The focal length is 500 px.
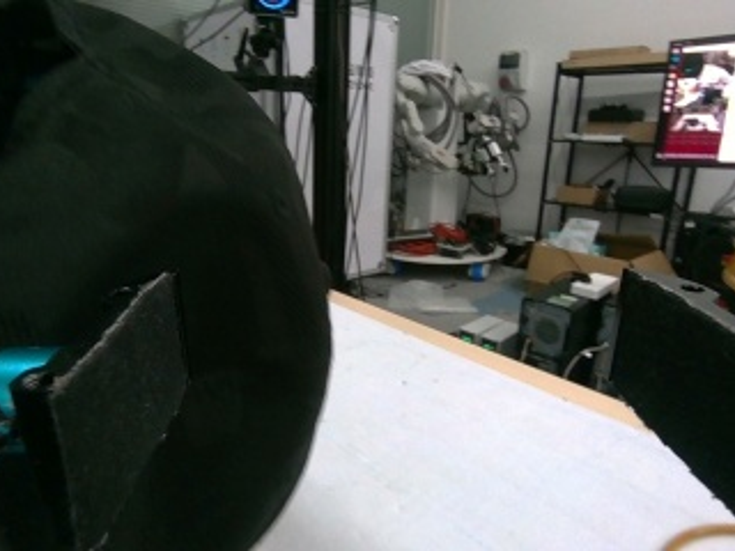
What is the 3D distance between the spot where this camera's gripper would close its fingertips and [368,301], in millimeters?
2481

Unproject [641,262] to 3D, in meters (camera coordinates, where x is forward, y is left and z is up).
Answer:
(2.451, -1.316, 0.061)

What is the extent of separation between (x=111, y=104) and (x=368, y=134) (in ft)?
7.568

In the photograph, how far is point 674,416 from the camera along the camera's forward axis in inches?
3.45

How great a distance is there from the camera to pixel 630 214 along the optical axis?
9.321 feet

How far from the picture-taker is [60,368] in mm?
62

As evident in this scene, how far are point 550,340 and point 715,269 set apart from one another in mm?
1344

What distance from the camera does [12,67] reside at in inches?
5.66

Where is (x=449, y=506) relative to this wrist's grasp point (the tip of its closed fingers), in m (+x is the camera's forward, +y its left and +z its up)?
(0.219, -0.050, -0.146)

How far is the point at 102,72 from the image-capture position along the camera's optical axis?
0.472 ft

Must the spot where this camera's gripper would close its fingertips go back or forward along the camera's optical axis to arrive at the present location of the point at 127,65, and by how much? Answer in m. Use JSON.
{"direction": "forward", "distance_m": 0.038}

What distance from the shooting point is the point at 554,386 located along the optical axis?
519 millimetres

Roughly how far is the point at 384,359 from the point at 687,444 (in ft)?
1.503

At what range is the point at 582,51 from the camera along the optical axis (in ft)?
9.748

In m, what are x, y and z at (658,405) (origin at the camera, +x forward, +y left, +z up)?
(0.091, -0.052, -0.023)

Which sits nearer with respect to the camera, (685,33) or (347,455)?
(347,455)

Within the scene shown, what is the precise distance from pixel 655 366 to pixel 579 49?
3508 mm

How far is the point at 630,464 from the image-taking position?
0.380 m

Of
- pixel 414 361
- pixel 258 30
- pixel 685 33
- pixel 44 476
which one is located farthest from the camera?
pixel 685 33

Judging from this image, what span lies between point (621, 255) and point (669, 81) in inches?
48.44

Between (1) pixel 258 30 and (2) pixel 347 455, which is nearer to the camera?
(2) pixel 347 455

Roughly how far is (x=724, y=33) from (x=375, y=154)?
1.868 m

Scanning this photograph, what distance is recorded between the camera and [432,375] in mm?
504

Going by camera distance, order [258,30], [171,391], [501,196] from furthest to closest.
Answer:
[501,196] → [258,30] → [171,391]

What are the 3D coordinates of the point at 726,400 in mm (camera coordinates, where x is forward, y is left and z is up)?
(76, -53, -19)

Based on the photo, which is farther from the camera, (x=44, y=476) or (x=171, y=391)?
(x=171, y=391)

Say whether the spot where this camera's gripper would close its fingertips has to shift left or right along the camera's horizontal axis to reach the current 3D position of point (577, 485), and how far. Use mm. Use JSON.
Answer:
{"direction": "right", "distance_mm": 144}
